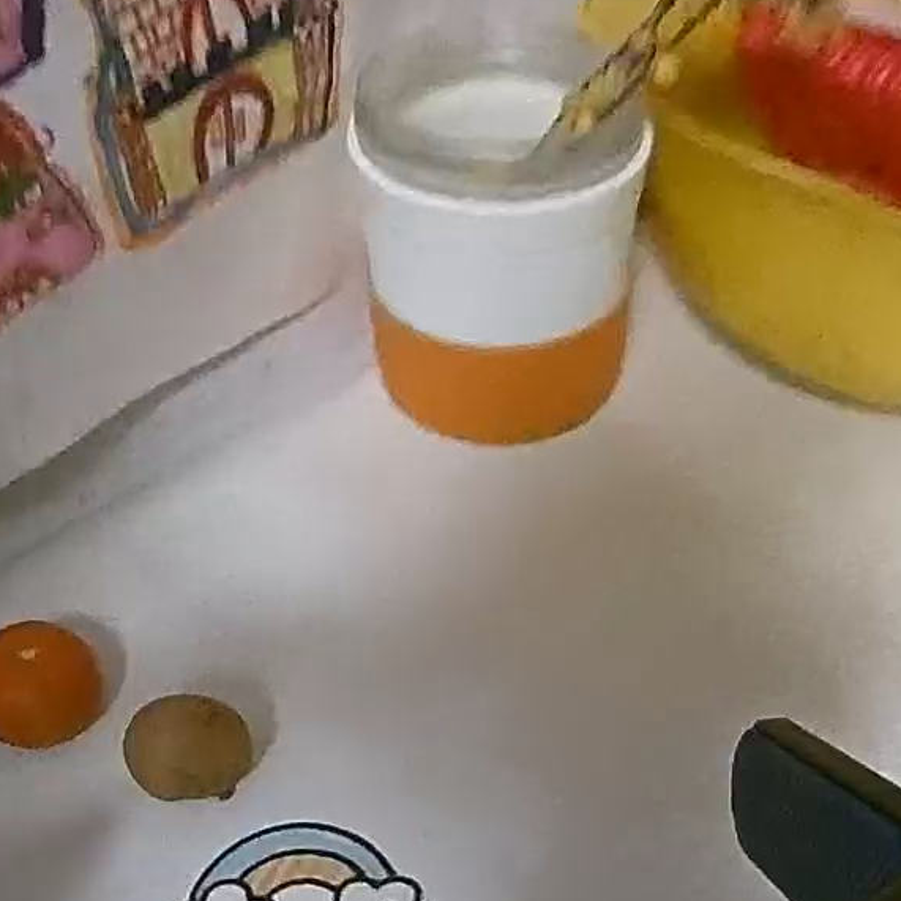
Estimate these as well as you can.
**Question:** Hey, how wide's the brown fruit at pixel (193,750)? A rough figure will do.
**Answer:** 30mm

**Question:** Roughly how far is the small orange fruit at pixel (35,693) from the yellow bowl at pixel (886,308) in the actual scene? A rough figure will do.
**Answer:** 246mm

